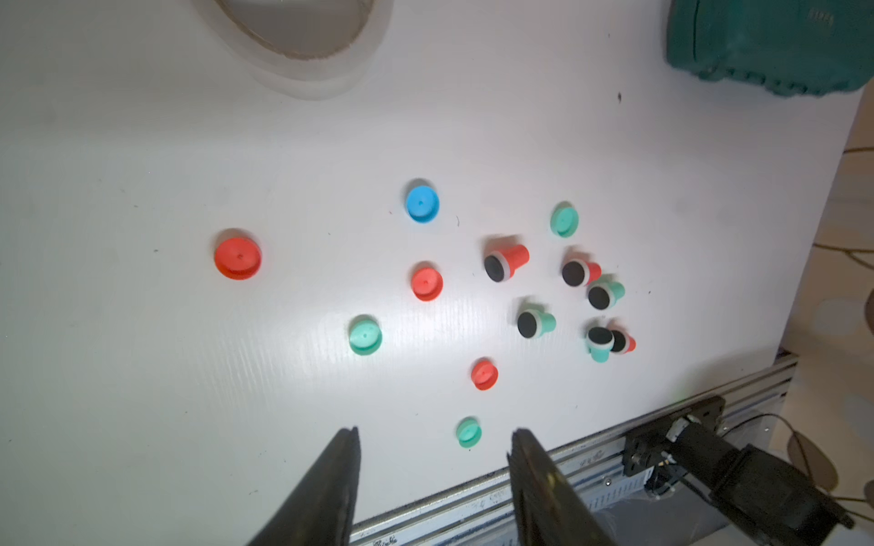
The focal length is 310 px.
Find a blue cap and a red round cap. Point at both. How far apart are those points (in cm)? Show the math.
Blue cap: pixel (423, 201), depth ≈ 23.5 cm
Red round cap: pixel (238, 253), depth ≈ 20.0 cm
Offset in the image plane ≈ 12.7 cm
Depth offset = 23.5 - 20.0 = 3.5 cm
Total distance = sqrt(offset in the image plane^2 + depth offset^2) = sqrt(12.7^2 + 3.5^2) = 13.2 cm
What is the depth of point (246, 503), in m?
0.25
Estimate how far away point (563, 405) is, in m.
0.35
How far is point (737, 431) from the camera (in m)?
0.53
